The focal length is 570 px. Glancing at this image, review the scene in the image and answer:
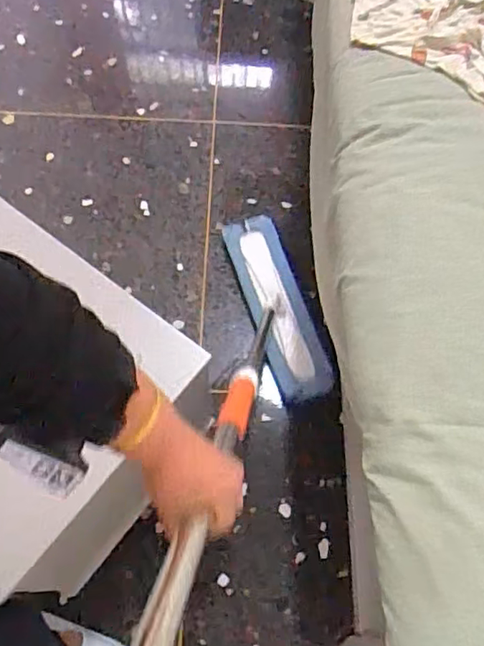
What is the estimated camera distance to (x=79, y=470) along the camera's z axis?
0.41 m

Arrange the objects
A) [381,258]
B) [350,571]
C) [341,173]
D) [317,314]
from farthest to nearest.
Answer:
[317,314] > [350,571] > [341,173] > [381,258]

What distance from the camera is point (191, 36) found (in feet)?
5.27

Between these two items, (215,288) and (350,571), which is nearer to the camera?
(350,571)

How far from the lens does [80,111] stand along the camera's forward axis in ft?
4.78

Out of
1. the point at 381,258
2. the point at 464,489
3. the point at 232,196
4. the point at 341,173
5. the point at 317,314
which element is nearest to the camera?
the point at 464,489

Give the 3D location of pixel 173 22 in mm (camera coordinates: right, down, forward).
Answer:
(-192, -850, 1592)

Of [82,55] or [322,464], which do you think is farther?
[82,55]

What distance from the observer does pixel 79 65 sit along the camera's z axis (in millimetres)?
1498

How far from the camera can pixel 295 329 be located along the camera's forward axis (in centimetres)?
124.0

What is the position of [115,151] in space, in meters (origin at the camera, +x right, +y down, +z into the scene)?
(-0.313, -0.429, 1.410)

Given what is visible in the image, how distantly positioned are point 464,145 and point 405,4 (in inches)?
11.90

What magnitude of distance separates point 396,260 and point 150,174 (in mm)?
828

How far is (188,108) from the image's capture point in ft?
4.75

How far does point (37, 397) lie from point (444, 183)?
2.070ft

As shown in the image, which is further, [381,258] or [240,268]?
[240,268]

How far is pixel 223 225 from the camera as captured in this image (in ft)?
4.38

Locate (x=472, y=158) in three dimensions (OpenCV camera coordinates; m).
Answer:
(0.323, -0.230, 0.783)

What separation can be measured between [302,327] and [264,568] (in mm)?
486

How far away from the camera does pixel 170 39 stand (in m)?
1.67

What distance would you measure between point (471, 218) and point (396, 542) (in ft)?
1.40

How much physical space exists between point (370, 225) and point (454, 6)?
424mm

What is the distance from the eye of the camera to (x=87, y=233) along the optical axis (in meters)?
1.33
